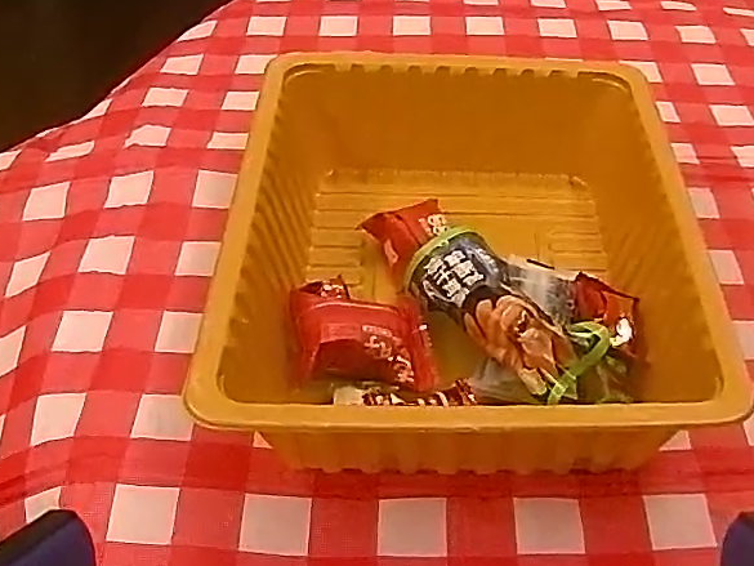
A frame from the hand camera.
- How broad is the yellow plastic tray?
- 21.1 cm
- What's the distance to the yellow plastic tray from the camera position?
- 55.3 cm
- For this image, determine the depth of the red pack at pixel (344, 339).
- 41.1 cm
